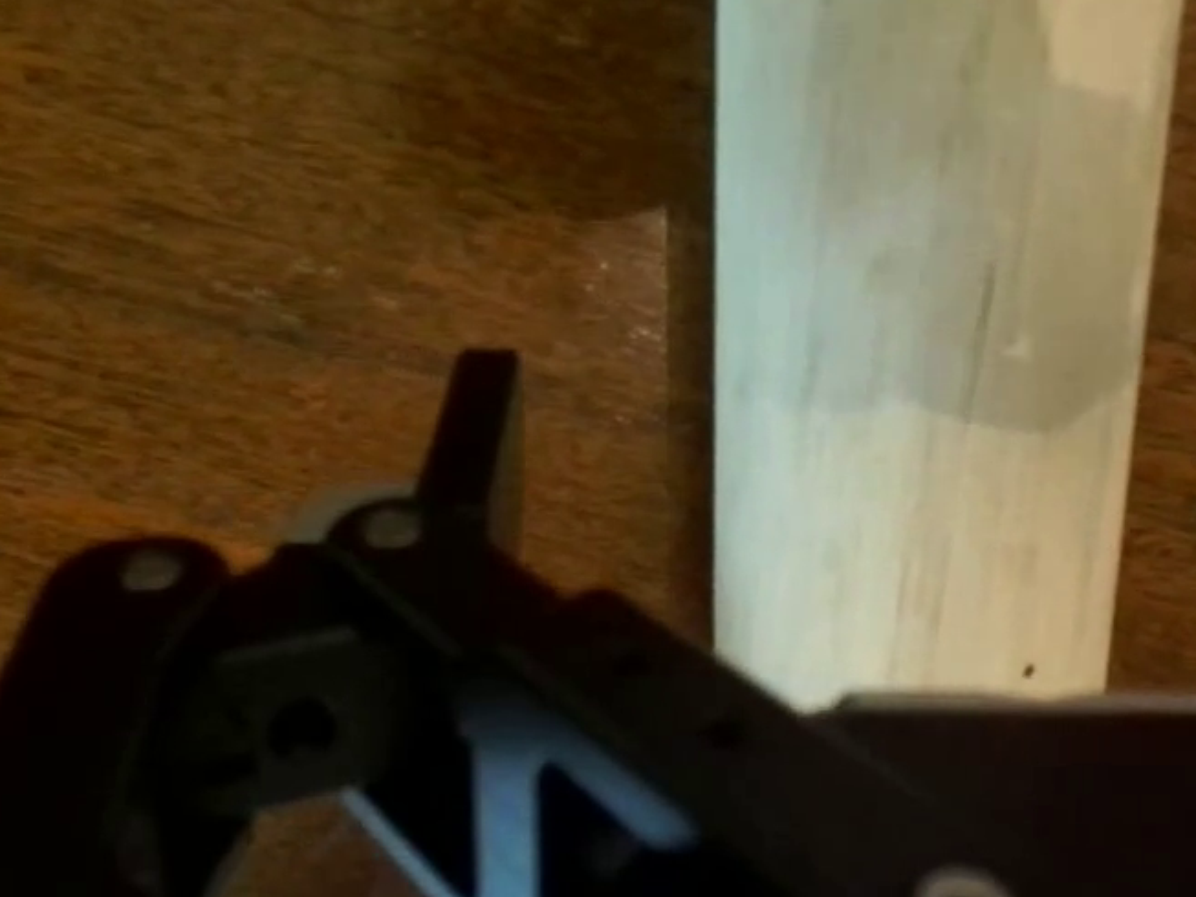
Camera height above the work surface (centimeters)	20
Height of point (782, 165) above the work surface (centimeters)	4
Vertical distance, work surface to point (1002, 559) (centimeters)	5
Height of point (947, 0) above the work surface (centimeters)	5
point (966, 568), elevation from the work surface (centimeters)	5
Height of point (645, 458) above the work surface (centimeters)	0
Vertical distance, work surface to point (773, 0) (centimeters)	4
